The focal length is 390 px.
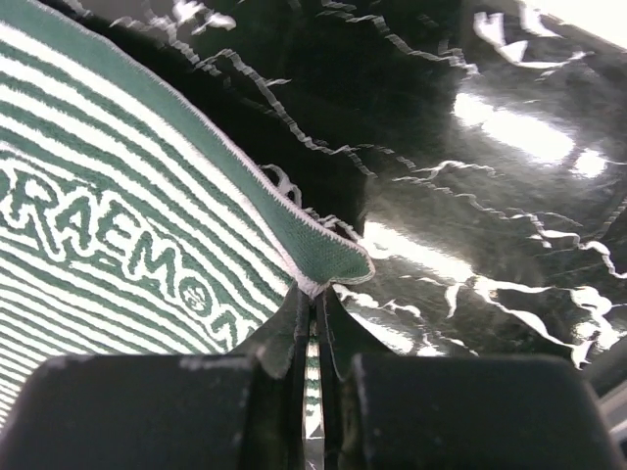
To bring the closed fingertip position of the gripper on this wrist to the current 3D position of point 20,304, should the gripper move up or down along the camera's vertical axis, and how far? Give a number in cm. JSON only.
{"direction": "down", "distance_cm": 2.7}

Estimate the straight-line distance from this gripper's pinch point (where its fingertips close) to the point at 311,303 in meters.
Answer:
0.031

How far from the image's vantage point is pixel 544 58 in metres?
0.142

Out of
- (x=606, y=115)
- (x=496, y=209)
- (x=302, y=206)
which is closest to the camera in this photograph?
(x=606, y=115)

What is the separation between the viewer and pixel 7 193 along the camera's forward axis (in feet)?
0.734

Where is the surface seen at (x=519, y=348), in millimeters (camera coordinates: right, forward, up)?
(111, 209, -60)

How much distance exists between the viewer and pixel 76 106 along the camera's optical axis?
0.184m

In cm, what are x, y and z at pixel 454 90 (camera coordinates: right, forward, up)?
(5.5, 15.4, 6.0)

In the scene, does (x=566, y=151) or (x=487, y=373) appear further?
(x=566, y=151)

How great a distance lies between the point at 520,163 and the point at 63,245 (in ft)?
0.843

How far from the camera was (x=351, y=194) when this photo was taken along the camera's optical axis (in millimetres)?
186

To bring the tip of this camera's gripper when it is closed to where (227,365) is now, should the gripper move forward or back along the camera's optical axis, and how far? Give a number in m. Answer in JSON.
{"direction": "back", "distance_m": 0.115}

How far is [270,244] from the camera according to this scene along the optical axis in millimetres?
181

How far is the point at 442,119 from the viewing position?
0.161 m

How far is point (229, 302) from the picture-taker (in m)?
0.214

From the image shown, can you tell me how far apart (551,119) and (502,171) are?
0.027 metres

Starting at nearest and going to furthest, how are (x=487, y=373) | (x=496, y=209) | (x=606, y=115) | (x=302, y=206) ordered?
(x=487, y=373)
(x=606, y=115)
(x=496, y=209)
(x=302, y=206)

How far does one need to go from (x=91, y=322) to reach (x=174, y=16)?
0.208m

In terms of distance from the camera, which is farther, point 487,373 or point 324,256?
point 324,256

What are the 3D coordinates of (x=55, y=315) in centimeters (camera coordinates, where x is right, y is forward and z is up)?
(-18.7, 27.1, -5.5)

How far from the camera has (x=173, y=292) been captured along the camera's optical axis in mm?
229

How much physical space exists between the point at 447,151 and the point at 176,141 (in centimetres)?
12.1

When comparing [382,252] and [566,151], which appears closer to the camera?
[566,151]

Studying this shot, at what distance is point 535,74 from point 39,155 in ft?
0.793

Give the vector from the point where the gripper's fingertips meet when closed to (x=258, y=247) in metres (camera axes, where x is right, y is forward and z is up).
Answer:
(-0.027, 0.037, 0.015)

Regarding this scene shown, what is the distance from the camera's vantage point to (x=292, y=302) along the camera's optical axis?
11.7cm

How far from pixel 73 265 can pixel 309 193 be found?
0.164m
